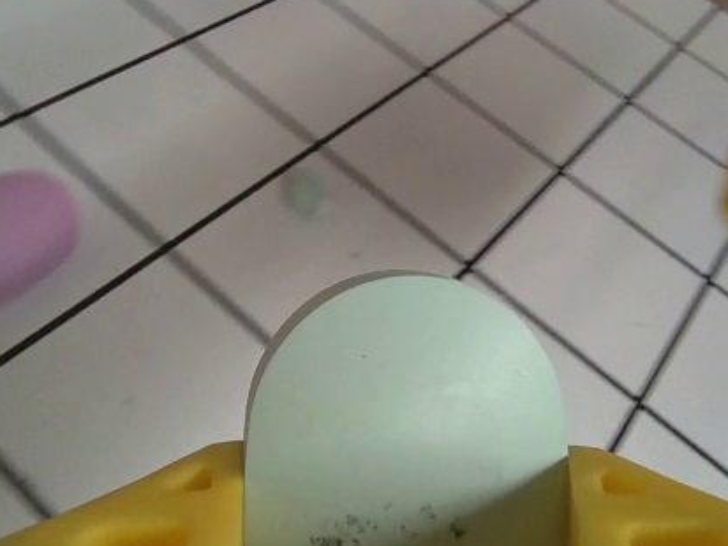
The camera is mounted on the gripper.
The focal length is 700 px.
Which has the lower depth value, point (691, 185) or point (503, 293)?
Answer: point (503, 293)
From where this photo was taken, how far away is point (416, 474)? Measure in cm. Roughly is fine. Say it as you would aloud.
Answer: eight centimetres
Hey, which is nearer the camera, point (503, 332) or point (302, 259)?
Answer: point (503, 332)
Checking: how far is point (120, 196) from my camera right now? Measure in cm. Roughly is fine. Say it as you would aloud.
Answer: thirty-one centimetres
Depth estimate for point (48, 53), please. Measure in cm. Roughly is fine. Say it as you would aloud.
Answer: thirty-five centimetres
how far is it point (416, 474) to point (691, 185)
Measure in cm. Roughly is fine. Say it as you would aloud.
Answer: thirty-nine centimetres
